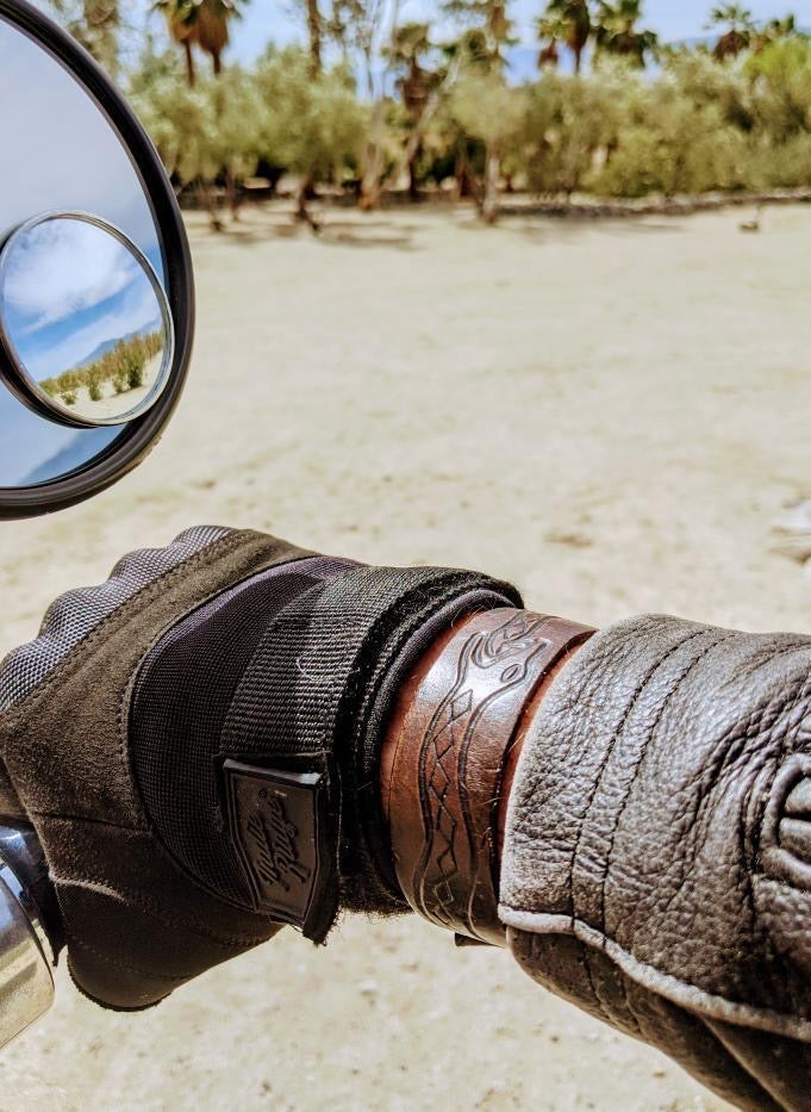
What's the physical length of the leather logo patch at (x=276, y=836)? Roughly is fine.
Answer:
3 cm.
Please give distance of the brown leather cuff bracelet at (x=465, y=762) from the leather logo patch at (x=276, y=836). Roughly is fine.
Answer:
5 cm.
